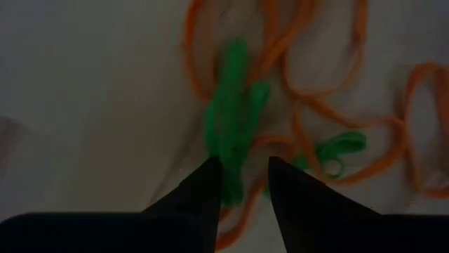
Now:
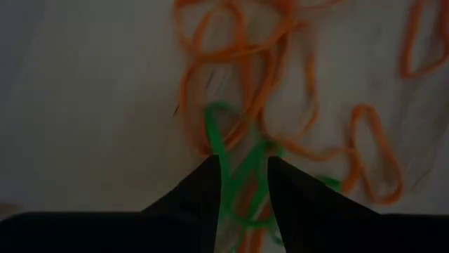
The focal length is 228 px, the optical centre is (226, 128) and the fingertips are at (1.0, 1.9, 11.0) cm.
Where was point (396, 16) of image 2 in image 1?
out of view
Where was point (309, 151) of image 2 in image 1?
[341, 114]
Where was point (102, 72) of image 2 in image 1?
out of view
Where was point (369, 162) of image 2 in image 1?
[422, 138]
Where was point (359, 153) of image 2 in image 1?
[410, 126]
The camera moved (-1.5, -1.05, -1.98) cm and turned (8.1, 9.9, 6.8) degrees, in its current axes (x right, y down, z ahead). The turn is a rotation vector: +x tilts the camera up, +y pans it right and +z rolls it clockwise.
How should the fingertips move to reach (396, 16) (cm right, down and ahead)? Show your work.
In image 1: out of view, so can't triangulate
Depth by eye ≈ 16.2 cm
Right of the camera ≈ 12.3 cm
Down from the camera ≈ -8.1 cm
Offset = (right, down, depth) − fingertips = (12.3, -8.1, 16.2) − (1.0, 1.9, 11.0) = (11.3, -10.0, 5.2) cm
If I closed now, would that point be between the fingertips? no
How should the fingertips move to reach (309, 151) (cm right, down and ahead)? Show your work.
In image 1: (341, 114)
Lens distortion: small
Without the rotation = (341, 114) rotated by (-8.1, -9.9, -6.8) degrees = (295, 136)
Disparity in y = 136 − 151 = -15 px
Pixels from centre = 136 − 128 = 8 px
Depth = (focal length × move down − pixels from centre × move ahead) / disparity = (228 × (-1.05) − 8 × (-1.98)) / (-15) = (-239.4 − (-15.84)) / (-15) = -223.56 / (-15) = 14.9 cm
Right of the camera = (x − centre x) × depth / focal length = (309 − 226) × 14.9 / 228 = 5.4 cm
Down from the camera = (y − centre y) × depth / focal length = (151 − 128) × 14.9 / 228 = 1.5 cm
Offset = (right, down, depth) − fingertips = (5.4, 1.5, 14.9) − (1.0, 1.9, 11.0) = (4.4, -0.4, 3.9) cm
If I closed now, would that point be between the fingertips? no
